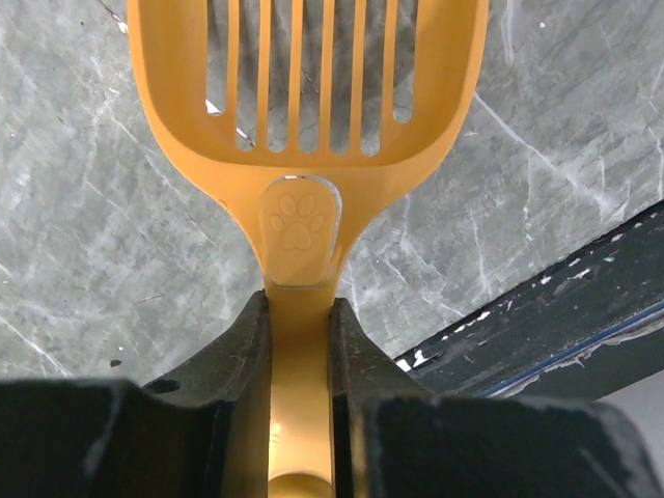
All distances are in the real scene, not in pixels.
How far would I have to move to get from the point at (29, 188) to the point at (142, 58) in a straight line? 11.1 centimeters or so.
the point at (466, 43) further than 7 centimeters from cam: yes
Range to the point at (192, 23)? The camera is 14.7 centimeters from the point at (192, 23).
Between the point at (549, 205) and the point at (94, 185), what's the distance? My estimate is 20.8 centimeters.
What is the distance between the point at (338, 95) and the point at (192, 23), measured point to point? ~5.7 centimeters
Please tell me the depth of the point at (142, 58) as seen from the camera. 12.5 centimeters from the camera.
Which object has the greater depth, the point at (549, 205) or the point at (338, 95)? That's the point at (549, 205).
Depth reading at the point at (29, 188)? I'd say 19.6 centimeters.
